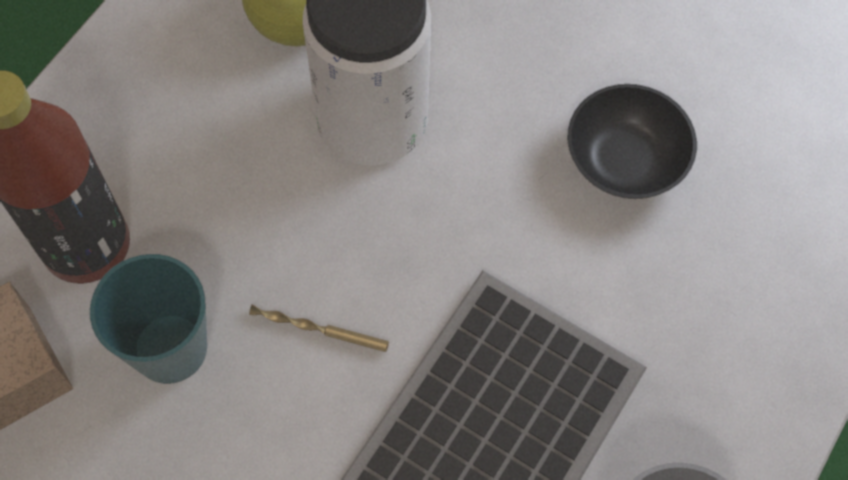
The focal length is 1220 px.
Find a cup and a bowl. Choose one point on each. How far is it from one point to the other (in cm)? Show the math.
Cup: pixel (152, 317), depth ≈ 83.1 cm
Bowl: pixel (632, 141), depth ≈ 89.7 cm
Difference across the image ≈ 36.1 cm
Depth difference = 89.7 - 83.1 = 6.6 cm
Total distance = √(difference across the image² + depth difference²) = √(36.1² + 6.6²) = 36.7 cm
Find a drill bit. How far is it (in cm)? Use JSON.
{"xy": [324, 329], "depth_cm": 83.1}
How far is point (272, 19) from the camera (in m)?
0.879
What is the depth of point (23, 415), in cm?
80.7
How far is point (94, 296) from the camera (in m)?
0.760
